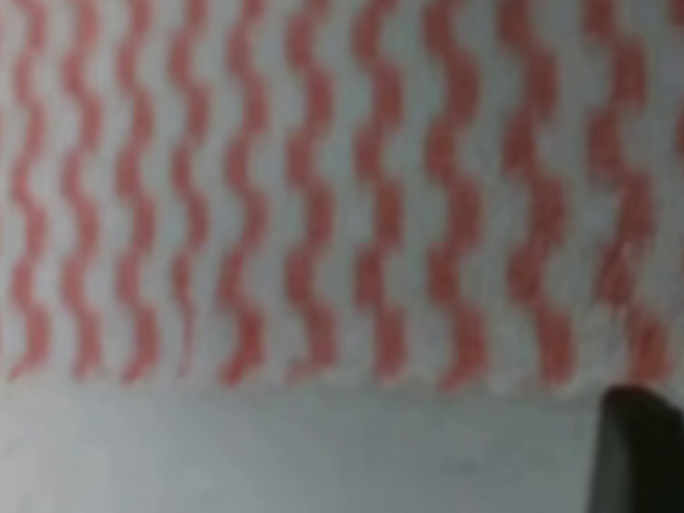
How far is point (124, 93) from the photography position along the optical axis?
22.0 cm

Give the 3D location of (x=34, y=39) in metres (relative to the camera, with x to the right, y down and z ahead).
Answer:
(-0.069, -0.049, 0.232)

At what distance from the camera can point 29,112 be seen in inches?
9.15

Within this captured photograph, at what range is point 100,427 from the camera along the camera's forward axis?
0.223m

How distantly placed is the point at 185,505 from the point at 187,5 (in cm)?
10.3

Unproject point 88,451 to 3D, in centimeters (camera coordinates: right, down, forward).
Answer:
(-5.5, 4.2, 22.5)

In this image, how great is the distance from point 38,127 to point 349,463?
0.340 feet

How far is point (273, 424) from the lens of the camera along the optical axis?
0.204 m

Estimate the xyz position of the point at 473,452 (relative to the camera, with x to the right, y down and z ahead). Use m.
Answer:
(0.024, 0.035, 0.186)

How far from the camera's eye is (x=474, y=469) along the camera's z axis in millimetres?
186

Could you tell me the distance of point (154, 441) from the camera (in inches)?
8.54

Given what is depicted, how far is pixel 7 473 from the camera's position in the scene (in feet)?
0.771

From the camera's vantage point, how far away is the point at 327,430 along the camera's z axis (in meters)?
0.199

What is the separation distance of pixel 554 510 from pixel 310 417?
1.94 inches

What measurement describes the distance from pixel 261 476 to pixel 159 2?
100 mm

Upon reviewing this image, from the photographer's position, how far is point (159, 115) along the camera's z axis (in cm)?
21.6

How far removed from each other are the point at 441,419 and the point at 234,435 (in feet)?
0.146
